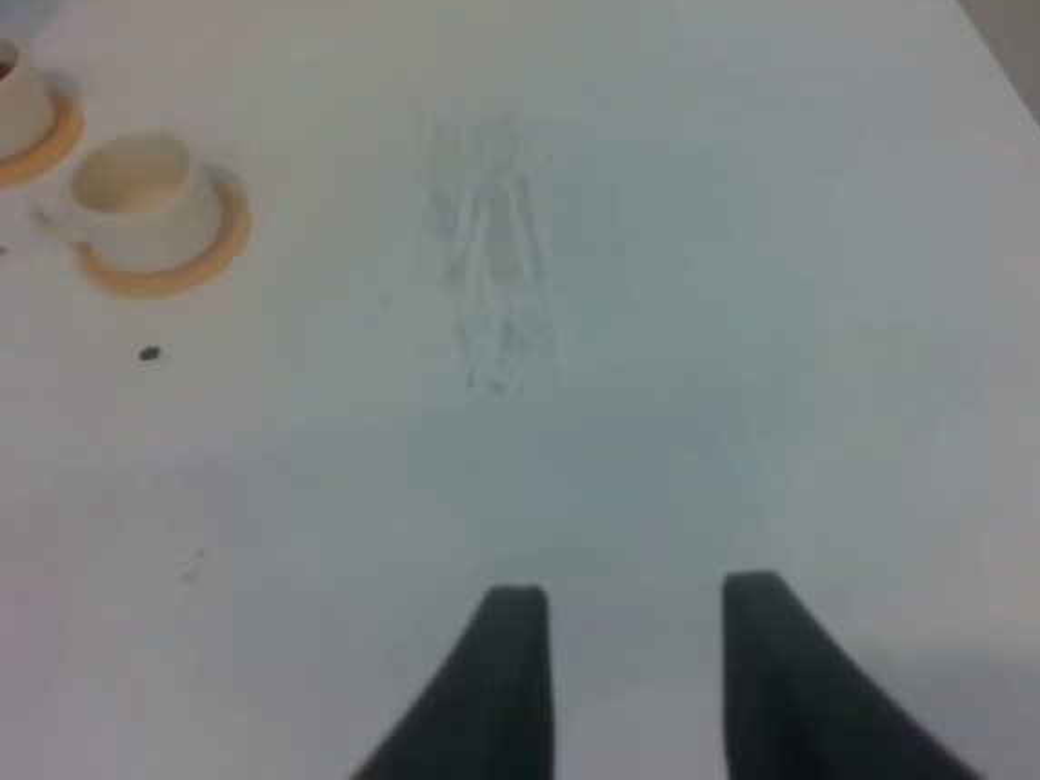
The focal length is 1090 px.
In a list sorted by increasing x-coordinate, would an object exactly at the image centre come before or after the white teacup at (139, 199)?
Answer: after
Is it true that the white teacup is anywhere but the left half of the image?
Answer: no
